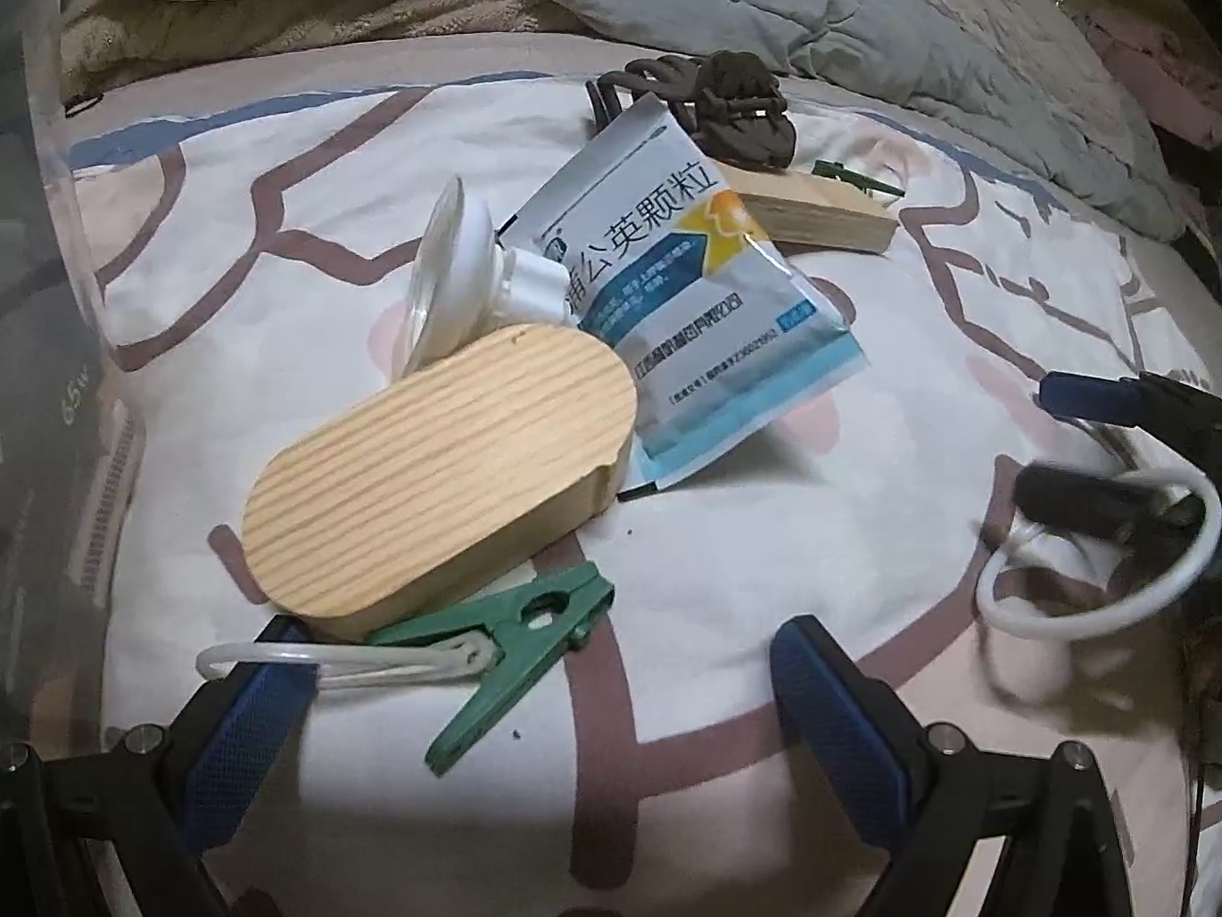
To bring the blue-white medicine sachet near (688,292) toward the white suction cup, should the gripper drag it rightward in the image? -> No.
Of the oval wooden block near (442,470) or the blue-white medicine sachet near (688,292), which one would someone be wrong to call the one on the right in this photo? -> The oval wooden block.
